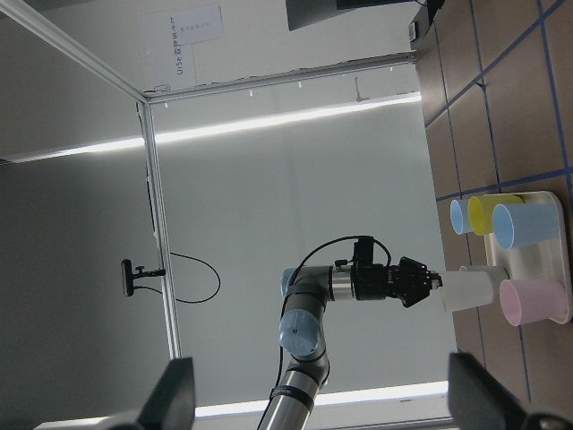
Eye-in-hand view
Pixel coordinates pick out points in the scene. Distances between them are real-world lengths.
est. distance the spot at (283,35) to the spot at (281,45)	0.06 m
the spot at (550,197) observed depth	0.67 m
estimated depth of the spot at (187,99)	1.49 m
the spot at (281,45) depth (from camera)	2.66 m
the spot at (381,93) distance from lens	2.55 m
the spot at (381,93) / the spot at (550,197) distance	2.01 m
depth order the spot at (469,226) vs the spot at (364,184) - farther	the spot at (364,184)
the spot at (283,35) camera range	2.65 m
